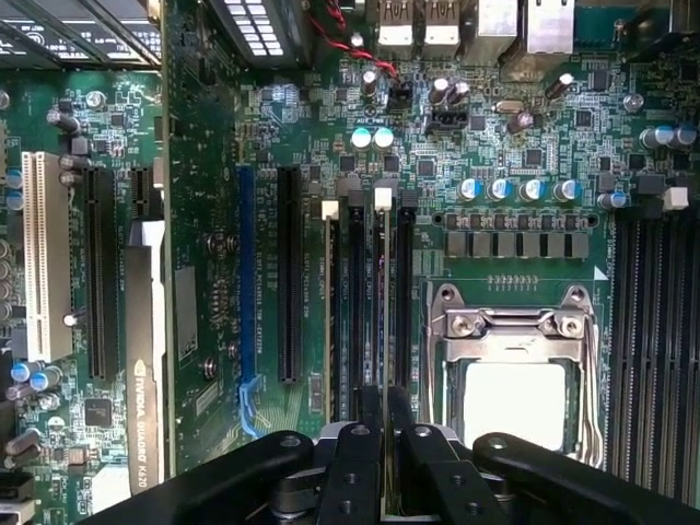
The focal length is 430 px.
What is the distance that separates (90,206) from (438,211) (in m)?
0.145

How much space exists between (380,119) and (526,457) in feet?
0.457

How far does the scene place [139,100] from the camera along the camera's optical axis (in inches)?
7.23

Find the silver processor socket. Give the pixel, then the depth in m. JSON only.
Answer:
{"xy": [514, 384], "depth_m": 0.181}

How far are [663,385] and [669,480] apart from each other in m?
0.043

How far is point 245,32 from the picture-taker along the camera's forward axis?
14.9cm

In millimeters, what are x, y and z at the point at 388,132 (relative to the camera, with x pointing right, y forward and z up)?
(16, 174, 55)

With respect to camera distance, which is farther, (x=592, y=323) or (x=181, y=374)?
(x=592, y=323)

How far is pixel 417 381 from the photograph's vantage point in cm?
18.6

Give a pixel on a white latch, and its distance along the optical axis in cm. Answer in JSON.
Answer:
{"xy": [330, 209], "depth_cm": 16.5}

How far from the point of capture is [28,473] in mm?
191

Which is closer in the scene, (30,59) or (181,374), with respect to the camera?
(181,374)

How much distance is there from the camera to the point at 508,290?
18.5 centimetres

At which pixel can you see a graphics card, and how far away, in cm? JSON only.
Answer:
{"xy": [142, 361], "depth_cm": 11.8}

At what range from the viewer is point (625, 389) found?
185 mm

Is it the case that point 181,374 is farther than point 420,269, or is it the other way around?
point 420,269

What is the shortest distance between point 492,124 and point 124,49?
0.152m

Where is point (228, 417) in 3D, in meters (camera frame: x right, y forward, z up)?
(-0.046, 0.162, -0.057)

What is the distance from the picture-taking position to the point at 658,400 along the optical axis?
0.611 ft

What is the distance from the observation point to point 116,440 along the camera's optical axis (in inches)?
7.53
